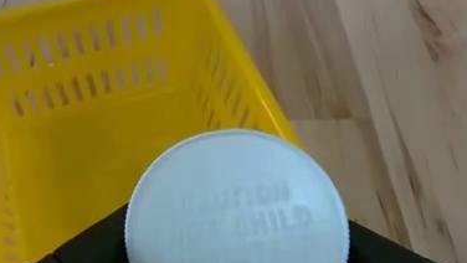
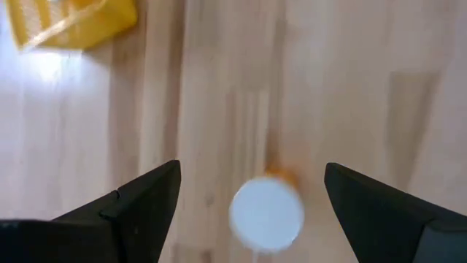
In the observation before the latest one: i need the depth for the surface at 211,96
The camera's distance to the surface at 211,96 comes out to 17.5 centimeters.
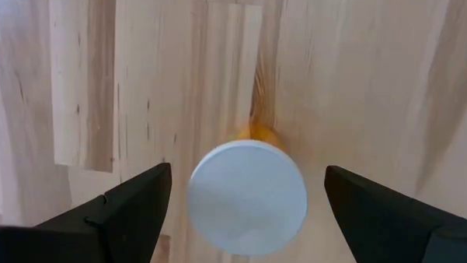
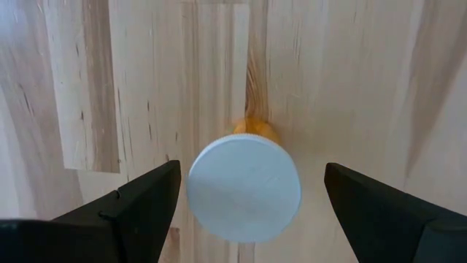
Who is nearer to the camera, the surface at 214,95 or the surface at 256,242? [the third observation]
Checking the surface at 214,95 against the surface at 256,242, the one with less depth is the surface at 256,242.
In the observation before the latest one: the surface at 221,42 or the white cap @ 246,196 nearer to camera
Between the surface at 221,42 and the white cap @ 246,196, the one closer to the camera is the white cap @ 246,196.
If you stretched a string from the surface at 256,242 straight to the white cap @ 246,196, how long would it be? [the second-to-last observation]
The surface at 256,242 and the white cap @ 246,196 sit about 1.9 centimeters from each other.
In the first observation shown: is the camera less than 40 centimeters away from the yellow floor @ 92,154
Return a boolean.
True
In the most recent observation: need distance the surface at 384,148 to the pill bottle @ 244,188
Measured point to point, the surface at 384,148 and the pill bottle @ 244,188 are 10.7 centimeters apart.
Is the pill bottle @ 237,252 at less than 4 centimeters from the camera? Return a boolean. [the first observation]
False
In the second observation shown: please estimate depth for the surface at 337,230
The surface at 337,230 appears at a camera distance of 19.7 centimeters.
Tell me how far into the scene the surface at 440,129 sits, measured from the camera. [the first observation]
Along the camera's viewing axis, the surface at 440,129 is 21.2 centimeters out.
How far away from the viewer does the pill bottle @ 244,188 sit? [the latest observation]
In camera coordinates, the pill bottle @ 244,188 has a depth of 9.1 centimeters.
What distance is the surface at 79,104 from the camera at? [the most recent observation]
The surface at 79,104 sits 16.2 centimeters from the camera.
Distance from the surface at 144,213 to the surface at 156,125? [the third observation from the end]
The direct distance between the surface at 156,125 and the surface at 144,213 works out to 18.1 centimeters.
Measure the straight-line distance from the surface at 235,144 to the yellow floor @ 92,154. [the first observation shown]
Straight-line distance, the surface at 235,144 to the yellow floor @ 92,154: 11.6 centimeters.
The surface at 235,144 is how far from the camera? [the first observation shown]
The z-distance from the camera to the surface at 235,144 is 8.7 centimeters.
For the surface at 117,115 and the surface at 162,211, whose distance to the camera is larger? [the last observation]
Of the surface at 117,115 and the surface at 162,211, the one farther from the camera is the surface at 117,115.
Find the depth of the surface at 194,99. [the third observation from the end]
The surface at 194,99 sits 23.1 centimeters from the camera.
